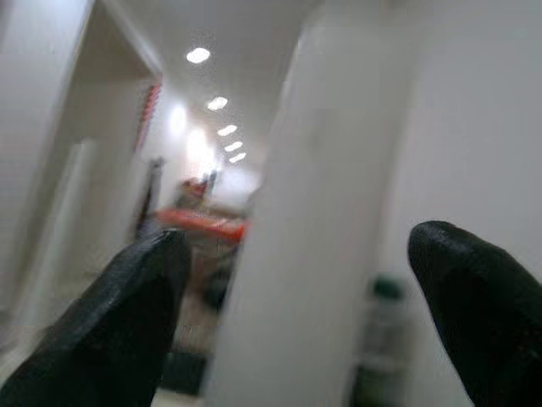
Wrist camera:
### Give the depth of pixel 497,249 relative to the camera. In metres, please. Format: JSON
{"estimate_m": 0.074}

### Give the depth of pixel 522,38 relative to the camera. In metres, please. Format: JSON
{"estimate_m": 0.798}

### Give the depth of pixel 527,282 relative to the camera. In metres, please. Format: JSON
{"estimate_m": 0.065}

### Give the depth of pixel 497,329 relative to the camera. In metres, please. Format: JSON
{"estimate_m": 0.065}

